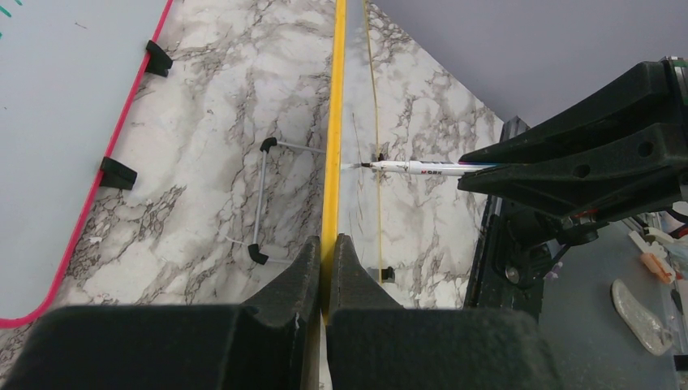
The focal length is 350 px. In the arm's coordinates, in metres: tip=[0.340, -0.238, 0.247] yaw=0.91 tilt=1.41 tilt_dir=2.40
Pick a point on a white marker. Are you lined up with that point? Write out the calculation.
White marker: at (402, 166)
Where the gripper would land, going straight down: (223, 329)
Gap right in the image ≈ 0.079 m
Gap up in the image ≈ 0.094 m
Image right, in the arm's axes = (cos(yaw), sin(yaw)) = (cos(0.91), sin(0.91)) = (0.614, 0.790)
Image up, in the arm's axes = (-sin(yaw), cos(yaw)) = (-0.790, 0.614)
Move = gap right × image right + gap up × image up = 0.079 × (0.614, 0.790) + 0.094 × (-0.790, 0.614) = (-0.026, 0.120) m
New position = tip + move = (0.340, -0.238) + (-0.026, 0.120) = (0.314, -0.118) m
Length of the move = √((-0.026)² + 0.120²) = 0.123 m
Lined up (within 0.02 m)? 0.123 ≥ 0.02, so no
